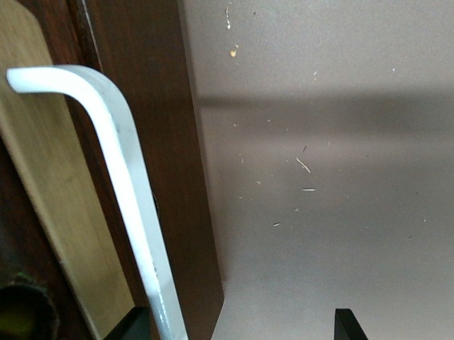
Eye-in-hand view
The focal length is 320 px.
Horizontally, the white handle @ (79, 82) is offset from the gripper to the left.
